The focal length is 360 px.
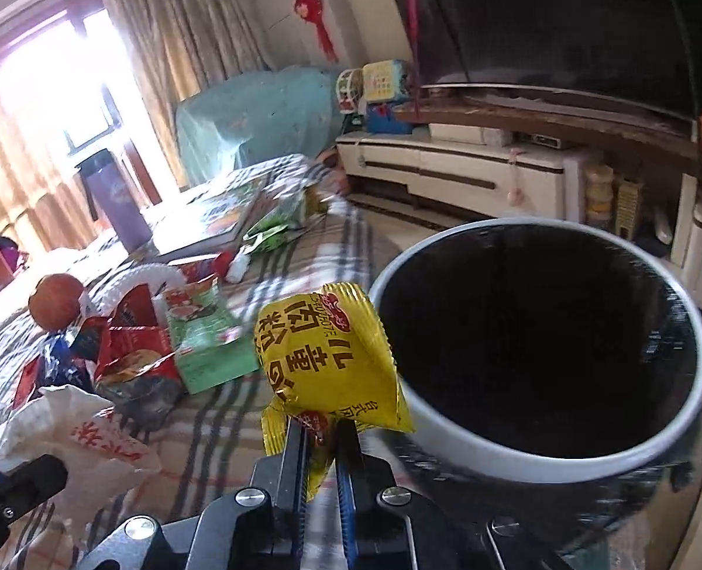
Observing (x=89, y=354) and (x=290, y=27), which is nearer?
(x=89, y=354)

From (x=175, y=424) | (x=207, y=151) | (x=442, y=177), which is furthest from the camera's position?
(x=207, y=151)

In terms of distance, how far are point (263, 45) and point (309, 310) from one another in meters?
2.902

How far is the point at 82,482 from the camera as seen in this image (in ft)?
0.401

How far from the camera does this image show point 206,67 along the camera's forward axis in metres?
2.098

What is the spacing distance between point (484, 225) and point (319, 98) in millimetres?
1713

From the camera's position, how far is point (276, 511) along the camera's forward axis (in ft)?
0.223

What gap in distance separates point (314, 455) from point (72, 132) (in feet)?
13.640

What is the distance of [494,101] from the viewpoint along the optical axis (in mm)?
1059

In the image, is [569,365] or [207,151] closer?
[569,365]

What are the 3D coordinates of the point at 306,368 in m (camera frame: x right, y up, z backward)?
(-0.014, -0.026, -0.111)

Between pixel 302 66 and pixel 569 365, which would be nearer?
pixel 569 365

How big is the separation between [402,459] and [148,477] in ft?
0.490

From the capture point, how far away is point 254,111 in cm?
170.6

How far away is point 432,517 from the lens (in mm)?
67

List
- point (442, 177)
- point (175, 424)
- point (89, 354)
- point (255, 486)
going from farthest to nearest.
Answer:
point (442, 177), point (89, 354), point (175, 424), point (255, 486)

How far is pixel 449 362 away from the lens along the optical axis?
259mm

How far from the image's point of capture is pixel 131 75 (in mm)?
1807

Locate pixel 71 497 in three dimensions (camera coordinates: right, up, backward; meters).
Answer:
(-0.141, -0.104, -0.117)

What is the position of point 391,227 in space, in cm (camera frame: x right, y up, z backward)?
(16.6, 24.0, -147.2)

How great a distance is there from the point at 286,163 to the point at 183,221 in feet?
0.799

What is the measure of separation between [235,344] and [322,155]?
172.0 centimetres

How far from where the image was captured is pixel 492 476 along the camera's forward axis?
0.114 meters
